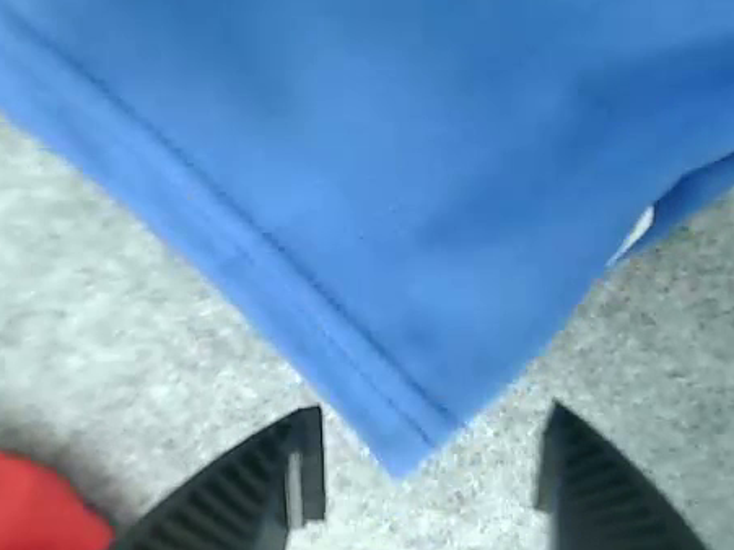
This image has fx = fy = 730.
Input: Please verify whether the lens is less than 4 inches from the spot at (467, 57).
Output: No.
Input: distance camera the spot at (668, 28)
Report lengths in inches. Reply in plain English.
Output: The range from the camera to the spot at (668, 28) is 6.5 inches.
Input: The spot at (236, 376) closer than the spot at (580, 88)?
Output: No.
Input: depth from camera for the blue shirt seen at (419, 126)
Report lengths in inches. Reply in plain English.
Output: From the lens, the blue shirt seen at (419, 126) is about 6.8 inches away.
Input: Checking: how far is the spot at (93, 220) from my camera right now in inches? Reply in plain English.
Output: The distance between the camera and the spot at (93, 220) comes out to 7.1 inches.
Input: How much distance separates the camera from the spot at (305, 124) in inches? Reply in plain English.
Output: Along the camera's viewing axis, the spot at (305, 124) is 6.8 inches out.
